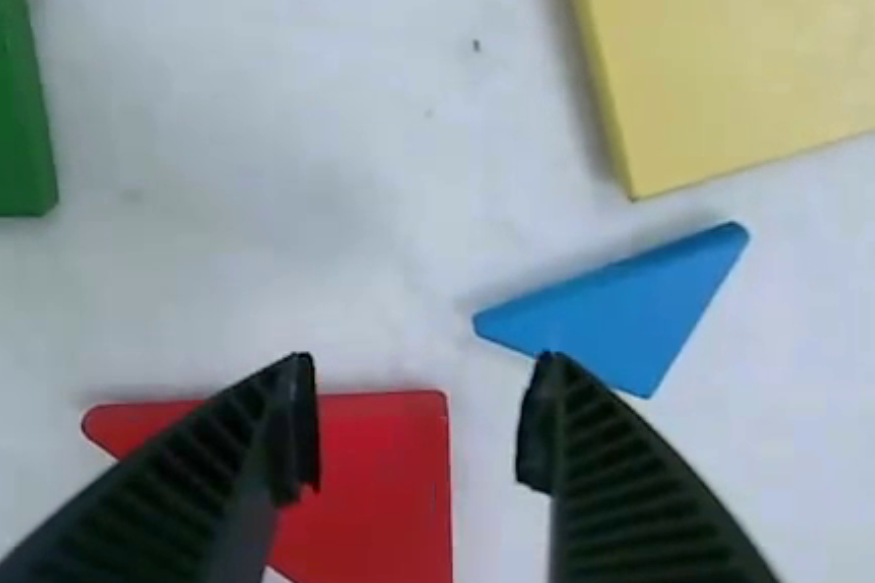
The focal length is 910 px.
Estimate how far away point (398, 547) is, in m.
0.177
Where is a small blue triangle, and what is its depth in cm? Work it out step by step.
Position in the image: (614, 311)
Edge pixels: (605, 264), (651, 394)
Size in pixels = √((651 - 605)² + (394 - 264)²) = 138 px
Physical size ≈ 2.5 cm
Depth = focal length · physical size / size in pixels = 910 · 2.5 / 138 = 16.5 cm
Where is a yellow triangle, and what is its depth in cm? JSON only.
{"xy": [723, 11], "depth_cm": 13.9}
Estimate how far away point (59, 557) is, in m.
0.090
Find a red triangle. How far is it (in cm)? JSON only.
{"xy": [372, 508], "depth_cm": 17.4}
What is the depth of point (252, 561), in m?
0.109
